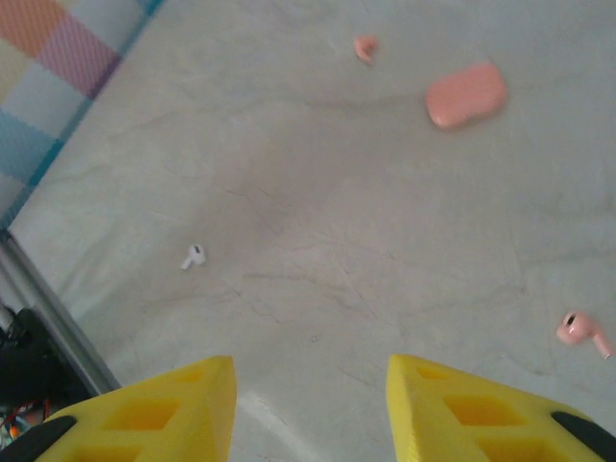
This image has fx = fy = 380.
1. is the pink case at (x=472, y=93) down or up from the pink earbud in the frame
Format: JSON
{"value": "up"}
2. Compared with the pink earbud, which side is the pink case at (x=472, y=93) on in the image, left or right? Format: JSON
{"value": "left"}
